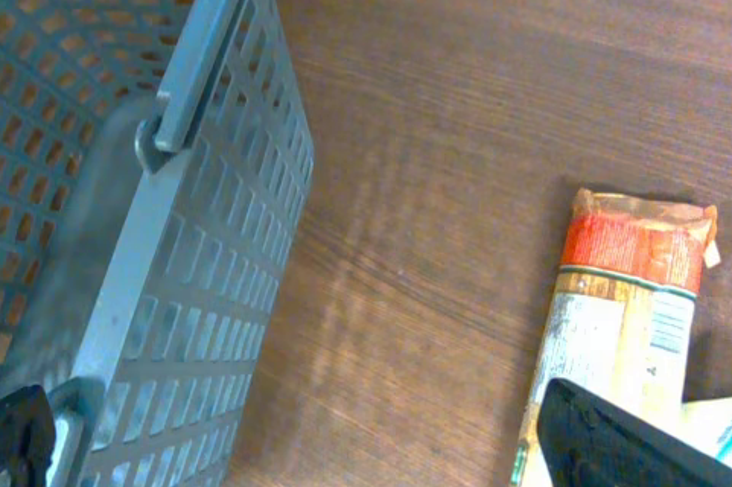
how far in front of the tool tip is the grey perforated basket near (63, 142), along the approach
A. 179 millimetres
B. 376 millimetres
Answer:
B
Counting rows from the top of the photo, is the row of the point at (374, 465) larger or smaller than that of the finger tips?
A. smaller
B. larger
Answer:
B
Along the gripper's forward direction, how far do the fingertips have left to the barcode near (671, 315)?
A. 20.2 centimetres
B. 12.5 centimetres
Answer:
A
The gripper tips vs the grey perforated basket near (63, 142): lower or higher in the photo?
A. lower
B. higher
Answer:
A
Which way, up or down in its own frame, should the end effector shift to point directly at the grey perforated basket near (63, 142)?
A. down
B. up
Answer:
A
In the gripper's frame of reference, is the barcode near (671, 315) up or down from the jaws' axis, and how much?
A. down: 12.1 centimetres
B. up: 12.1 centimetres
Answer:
A
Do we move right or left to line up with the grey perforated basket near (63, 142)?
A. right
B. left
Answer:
B
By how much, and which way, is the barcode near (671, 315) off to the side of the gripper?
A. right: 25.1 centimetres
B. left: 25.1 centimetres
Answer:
A
